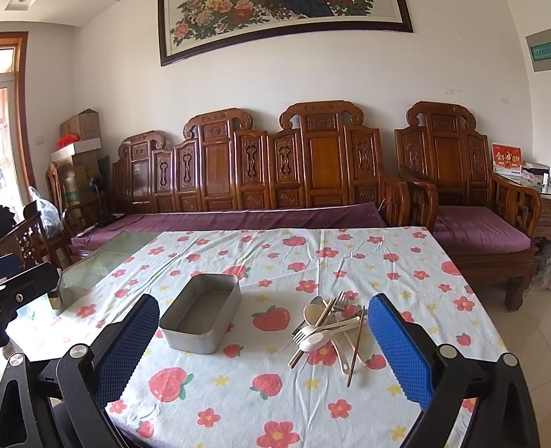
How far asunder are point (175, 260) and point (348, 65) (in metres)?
1.457

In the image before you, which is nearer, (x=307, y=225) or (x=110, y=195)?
(x=307, y=225)

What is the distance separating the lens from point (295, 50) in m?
1.358

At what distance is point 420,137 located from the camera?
1324 millimetres

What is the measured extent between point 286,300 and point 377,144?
3.958 feet

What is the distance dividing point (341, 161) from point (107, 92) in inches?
81.23

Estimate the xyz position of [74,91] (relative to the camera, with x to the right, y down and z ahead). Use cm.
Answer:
(-204.2, -138.1, 176.0)

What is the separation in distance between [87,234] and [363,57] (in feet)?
7.179

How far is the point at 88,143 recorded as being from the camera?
1660mm

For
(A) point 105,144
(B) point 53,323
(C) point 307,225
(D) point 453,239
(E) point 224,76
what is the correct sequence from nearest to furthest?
(B) point 53,323
(D) point 453,239
(C) point 307,225
(E) point 224,76
(A) point 105,144

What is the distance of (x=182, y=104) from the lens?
163.5 centimetres

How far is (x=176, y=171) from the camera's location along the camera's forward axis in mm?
1735

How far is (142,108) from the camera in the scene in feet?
5.586

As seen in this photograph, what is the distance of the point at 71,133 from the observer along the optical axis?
64.98 inches

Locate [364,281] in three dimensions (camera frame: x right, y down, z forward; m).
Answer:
(0.220, 0.140, 0.597)

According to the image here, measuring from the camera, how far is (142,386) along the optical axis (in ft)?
1.115

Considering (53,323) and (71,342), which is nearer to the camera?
(71,342)

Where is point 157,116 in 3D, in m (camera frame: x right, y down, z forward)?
(-0.899, -0.830, 1.703)

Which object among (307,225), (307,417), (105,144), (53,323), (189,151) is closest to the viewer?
(307,417)

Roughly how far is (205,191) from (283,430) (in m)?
1.588

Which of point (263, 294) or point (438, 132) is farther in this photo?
point (438, 132)

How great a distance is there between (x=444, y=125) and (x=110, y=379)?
176.3 centimetres

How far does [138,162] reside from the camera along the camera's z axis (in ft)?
5.930
